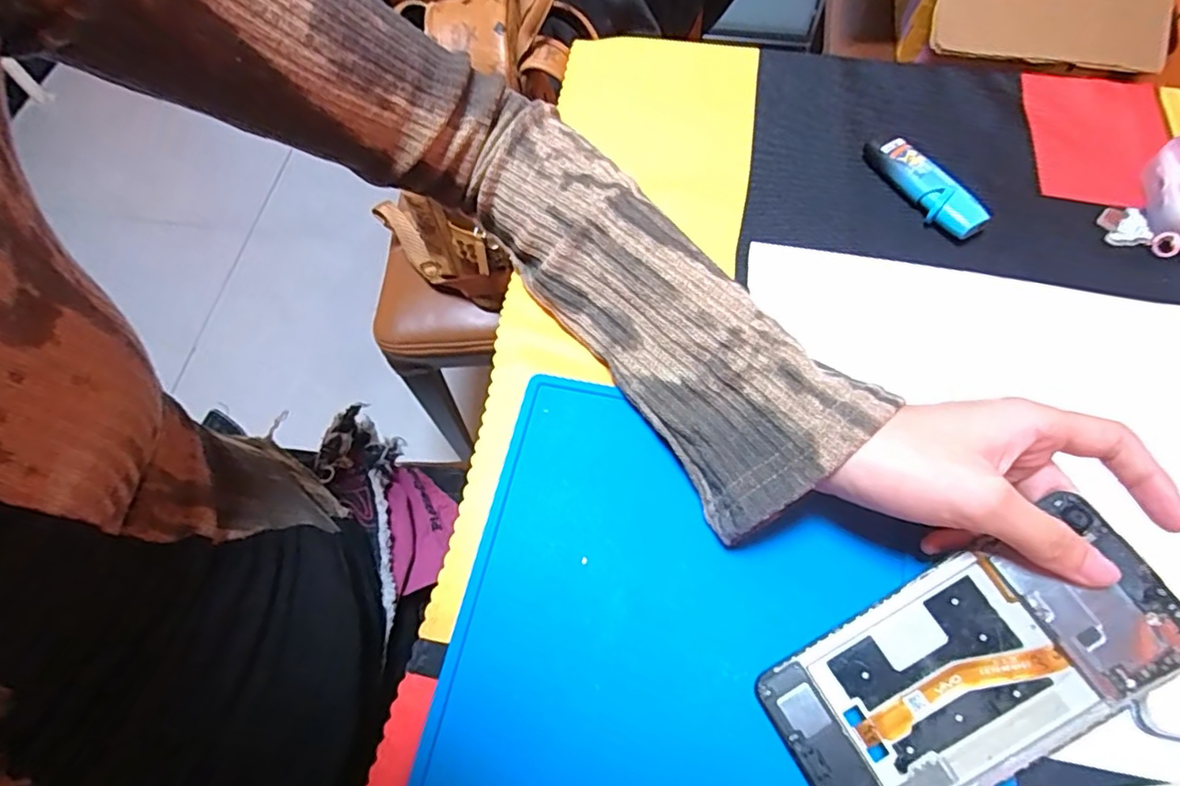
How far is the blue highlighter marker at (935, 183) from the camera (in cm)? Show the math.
Edge pixels: (869, 142), (971, 237)
Actual size across the view ≈ 8.2 cm
Size in the image = √((971 - 869)² + (237 - 142)²) = 139 px
Focal length ≈ 600 px
Depth = focal length × actual size / size in the image = 600 × 8.2 / 139 = 35.4 cm
